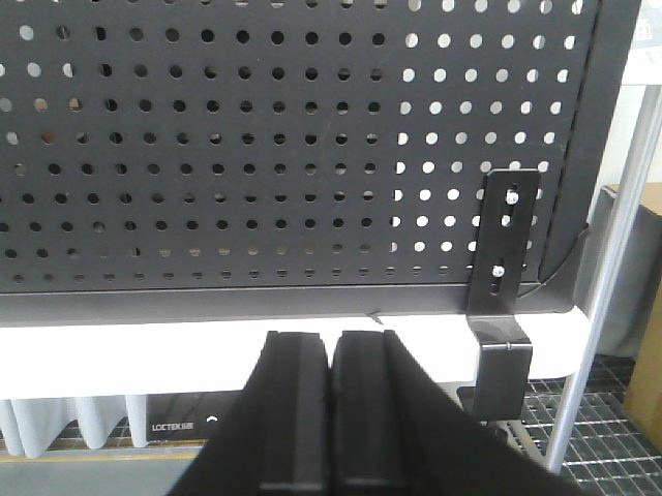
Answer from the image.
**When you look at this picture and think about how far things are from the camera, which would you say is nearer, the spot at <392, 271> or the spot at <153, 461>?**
The spot at <392, 271>.

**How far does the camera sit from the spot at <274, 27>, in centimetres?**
Approximately 25 cm.

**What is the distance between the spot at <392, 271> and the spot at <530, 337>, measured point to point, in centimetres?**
Roughly 9 cm.

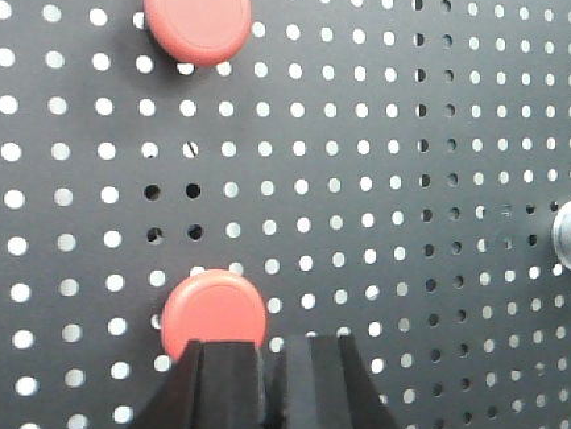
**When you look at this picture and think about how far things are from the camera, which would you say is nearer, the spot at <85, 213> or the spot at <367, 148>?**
The spot at <85, 213>.

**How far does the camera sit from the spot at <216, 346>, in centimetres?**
Approximately 11 cm.

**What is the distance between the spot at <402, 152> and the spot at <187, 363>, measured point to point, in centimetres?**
Roughly 21 cm.

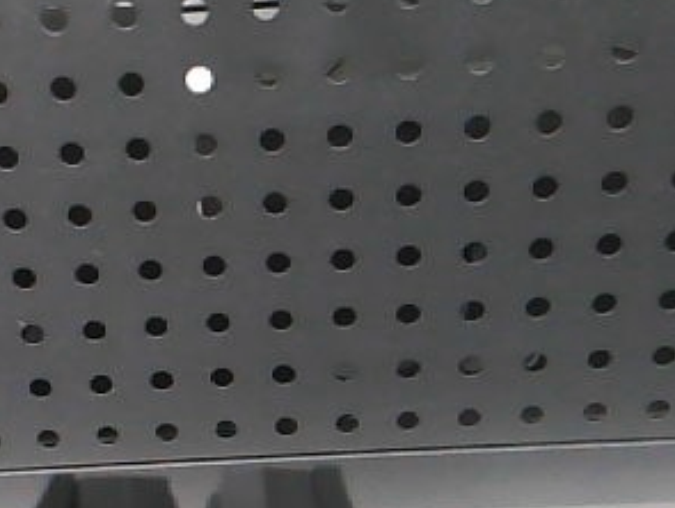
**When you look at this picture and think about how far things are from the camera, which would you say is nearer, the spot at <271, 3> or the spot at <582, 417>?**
The spot at <271, 3>.

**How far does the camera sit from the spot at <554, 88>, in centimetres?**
Approximately 27 cm.

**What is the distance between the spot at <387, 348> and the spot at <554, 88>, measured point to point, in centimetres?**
Roughly 8 cm.

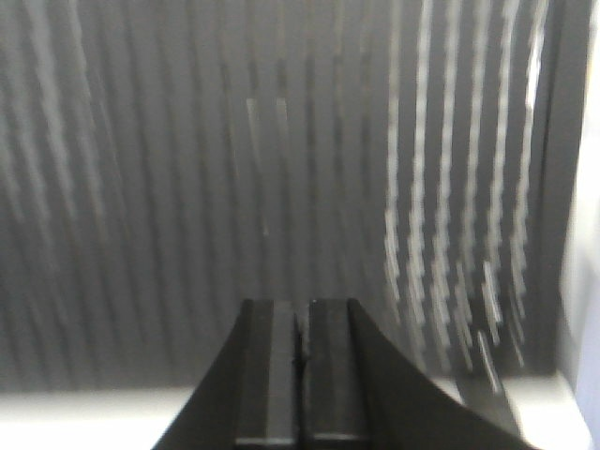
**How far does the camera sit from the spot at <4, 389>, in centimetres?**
Approximately 31 cm.

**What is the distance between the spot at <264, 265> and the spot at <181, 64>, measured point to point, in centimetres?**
Roughly 14 cm.

